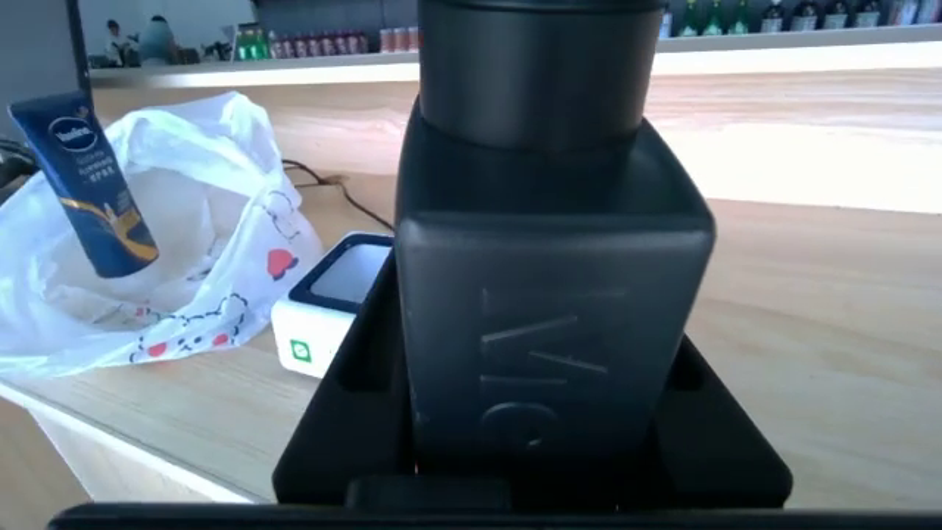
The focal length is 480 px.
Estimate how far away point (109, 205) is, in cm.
45.1
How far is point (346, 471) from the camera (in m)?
0.068
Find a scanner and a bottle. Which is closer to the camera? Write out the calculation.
Scanner: at (336, 302), depth ≈ 33.4 cm
Bottle: at (96, 192), depth ≈ 43.9 cm
Depths: 33.4 < 43.9
Answer: scanner
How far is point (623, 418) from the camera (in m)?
0.071
